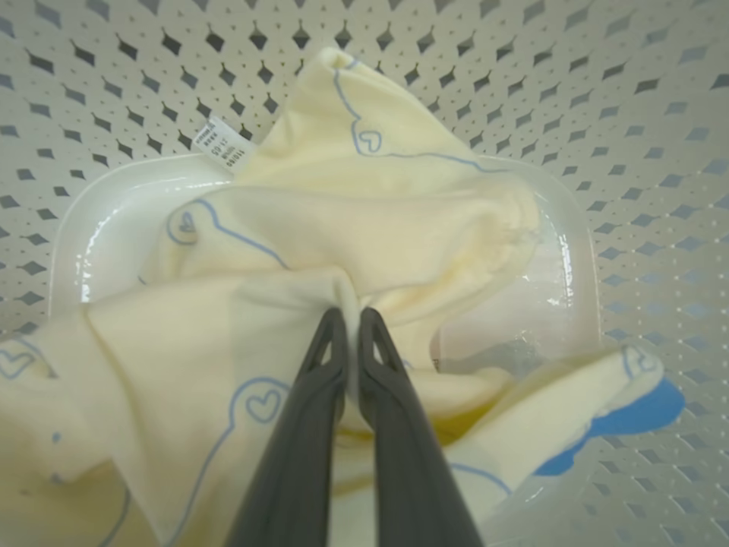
<question>what is the distance from camera to the point at x=598, y=243 minus the distance to the point at x=648, y=228
(Unit: centimetres)</question>
<answer>2 cm.</answer>
<question>What is the depth value of the point at x=705, y=250 (centimetres)?</question>
<answer>12 cm.</answer>
<question>What's the depth to the point at x=639, y=246 (centimetres)?</question>
<answer>14 cm.</answer>
<question>The point at x=474, y=133 — depth (centimetres)?</question>
<answer>15 cm.</answer>
<question>Can you tell how far the point at x=411, y=138 is from the camera (centimetres)?</question>
<answer>14 cm.</answer>
